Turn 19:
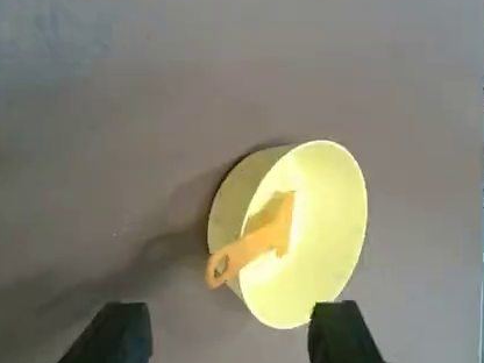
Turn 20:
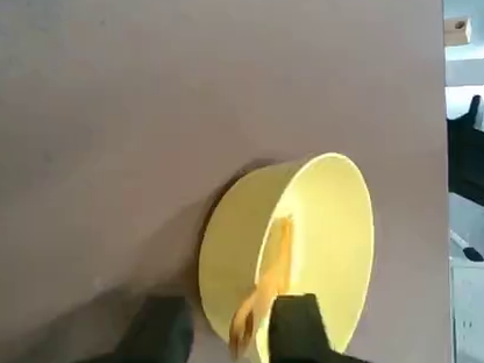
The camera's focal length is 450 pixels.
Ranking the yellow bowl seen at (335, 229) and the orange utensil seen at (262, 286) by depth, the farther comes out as the yellow bowl.
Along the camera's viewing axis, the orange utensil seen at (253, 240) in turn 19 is 24.4 cm out.
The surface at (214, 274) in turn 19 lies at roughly 23.0 cm from the camera.
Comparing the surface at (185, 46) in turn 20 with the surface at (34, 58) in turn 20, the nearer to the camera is the surface at (34, 58) in turn 20.
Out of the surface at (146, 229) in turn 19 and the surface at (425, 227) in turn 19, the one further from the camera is the surface at (425, 227) in turn 19.
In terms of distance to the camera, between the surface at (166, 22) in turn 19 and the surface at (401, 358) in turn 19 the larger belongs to the surface at (401, 358) in turn 19.
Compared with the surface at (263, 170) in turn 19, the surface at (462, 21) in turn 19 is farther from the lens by 20.4 cm.
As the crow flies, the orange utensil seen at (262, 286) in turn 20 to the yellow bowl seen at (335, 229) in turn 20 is 10.0 cm.
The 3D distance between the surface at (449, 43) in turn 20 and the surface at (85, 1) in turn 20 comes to 213.9 cm.
